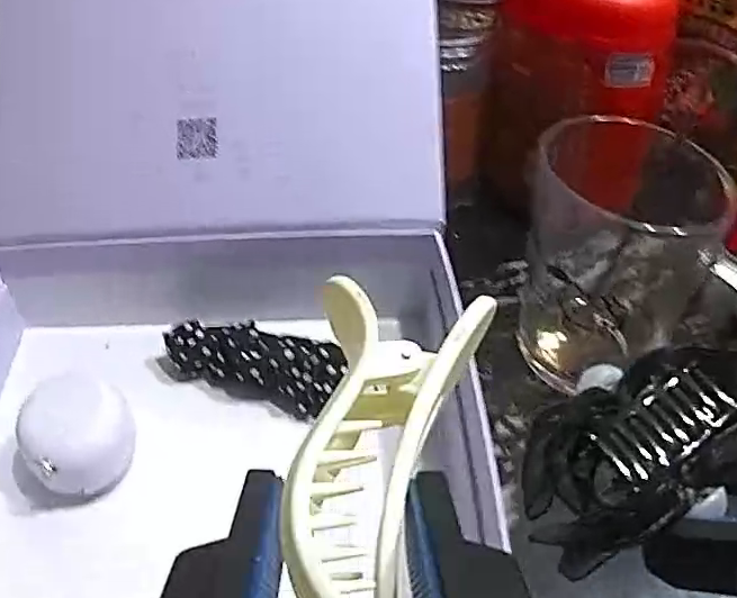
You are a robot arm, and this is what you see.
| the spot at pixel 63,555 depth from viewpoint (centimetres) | 25.0 |
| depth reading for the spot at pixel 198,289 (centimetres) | 33.4 |
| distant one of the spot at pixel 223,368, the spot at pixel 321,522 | spot at pixel 223,368 |
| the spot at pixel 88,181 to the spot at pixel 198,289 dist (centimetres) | 7.6 |
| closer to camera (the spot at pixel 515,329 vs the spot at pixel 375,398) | spot at pixel 375,398 |
